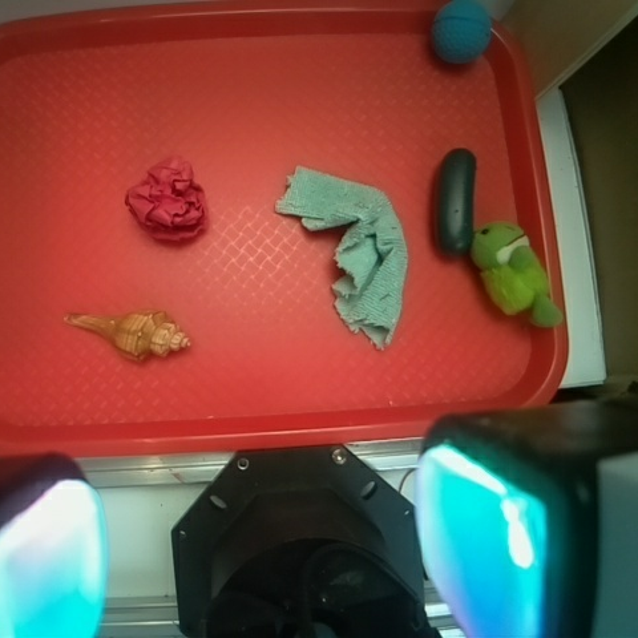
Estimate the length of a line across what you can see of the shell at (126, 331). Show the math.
True size ≈ 2.6 cm
Opposite edges: (126, 314), (128, 357)
Size in pixels = √((128 − 126)² + (357 − 314)²) = 43 px
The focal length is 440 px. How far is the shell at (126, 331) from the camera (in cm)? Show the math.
Distance = focal length × true size / size in pixels = 440 × 2.6 / 43 = 26.6 cm
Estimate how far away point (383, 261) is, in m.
0.282
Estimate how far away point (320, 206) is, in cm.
28.6
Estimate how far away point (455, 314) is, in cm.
29.1
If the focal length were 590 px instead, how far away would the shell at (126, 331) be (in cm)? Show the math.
Distance = focal length × true size / size in pixels = 590 × 2.6 / 43 = 35.7 cm
